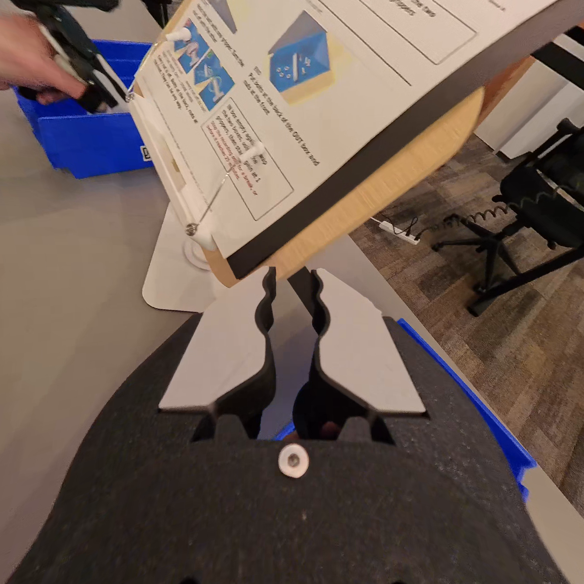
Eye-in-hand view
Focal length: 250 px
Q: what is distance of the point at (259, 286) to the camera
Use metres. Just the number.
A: 0.108
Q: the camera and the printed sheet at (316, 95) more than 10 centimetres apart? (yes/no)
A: Yes.
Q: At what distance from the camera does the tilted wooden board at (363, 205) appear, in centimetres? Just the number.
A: 17.2
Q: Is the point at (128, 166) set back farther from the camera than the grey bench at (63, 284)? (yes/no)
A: Yes.
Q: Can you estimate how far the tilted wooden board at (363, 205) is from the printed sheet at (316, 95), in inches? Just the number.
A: 4.0
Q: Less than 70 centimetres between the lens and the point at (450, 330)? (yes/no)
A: No.
